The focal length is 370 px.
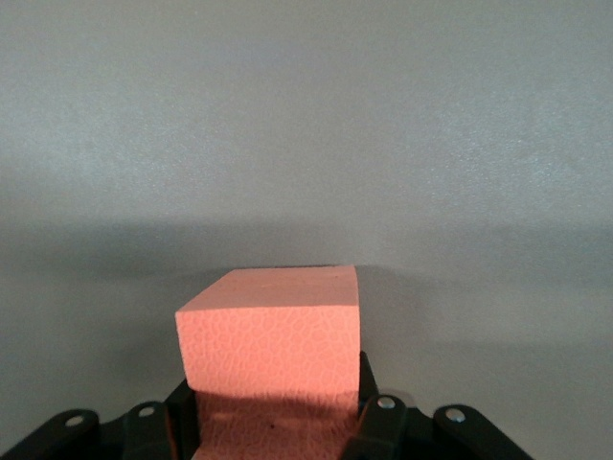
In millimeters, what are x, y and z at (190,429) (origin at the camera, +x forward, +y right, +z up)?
(122, -39, -66)

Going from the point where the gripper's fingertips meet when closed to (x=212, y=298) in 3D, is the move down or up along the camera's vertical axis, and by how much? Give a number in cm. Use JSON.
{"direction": "up", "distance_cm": 3.7}

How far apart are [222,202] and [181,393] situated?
0.099m

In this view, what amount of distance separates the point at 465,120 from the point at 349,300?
4.65 inches

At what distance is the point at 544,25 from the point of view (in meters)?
0.173

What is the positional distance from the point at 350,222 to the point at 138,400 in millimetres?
158

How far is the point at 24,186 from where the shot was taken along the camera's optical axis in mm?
204

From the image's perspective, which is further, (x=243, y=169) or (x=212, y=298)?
(x=243, y=169)

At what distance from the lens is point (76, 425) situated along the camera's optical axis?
10.2 cm

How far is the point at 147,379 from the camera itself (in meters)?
0.209

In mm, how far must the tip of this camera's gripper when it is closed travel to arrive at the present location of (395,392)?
71

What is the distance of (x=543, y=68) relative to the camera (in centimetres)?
17.4

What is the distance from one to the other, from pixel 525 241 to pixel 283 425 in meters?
0.145

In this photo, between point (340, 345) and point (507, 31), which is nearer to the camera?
point (340, 345)

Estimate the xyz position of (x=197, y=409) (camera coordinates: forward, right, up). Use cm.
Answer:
(12.8, -3.9, -6.2)

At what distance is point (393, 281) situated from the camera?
0.191 m

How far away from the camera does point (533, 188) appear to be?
0.180m

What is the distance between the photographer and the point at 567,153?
0.177m

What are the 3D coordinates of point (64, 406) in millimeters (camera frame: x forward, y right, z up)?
(216, -143, -103)

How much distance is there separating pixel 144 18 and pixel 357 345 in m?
0.190

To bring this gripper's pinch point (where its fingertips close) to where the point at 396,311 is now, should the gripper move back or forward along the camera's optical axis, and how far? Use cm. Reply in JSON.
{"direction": "forward", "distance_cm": 2.9}

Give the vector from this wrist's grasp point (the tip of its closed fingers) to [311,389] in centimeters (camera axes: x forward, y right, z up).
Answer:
(-5.0, 1.2, 1.1)

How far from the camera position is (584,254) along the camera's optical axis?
0.181 m

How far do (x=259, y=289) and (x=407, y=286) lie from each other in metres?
0.088
